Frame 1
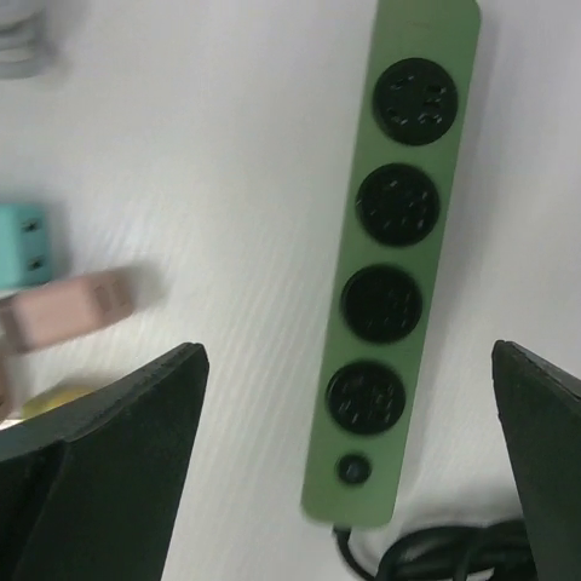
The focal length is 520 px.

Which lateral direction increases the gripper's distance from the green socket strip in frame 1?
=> left
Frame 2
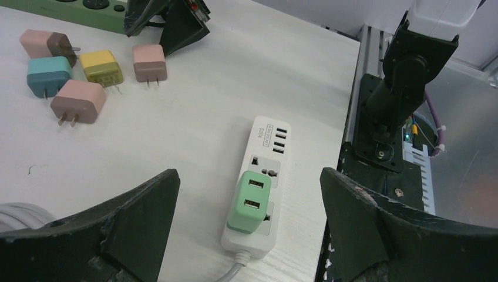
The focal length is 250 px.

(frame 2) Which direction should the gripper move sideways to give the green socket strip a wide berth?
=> right
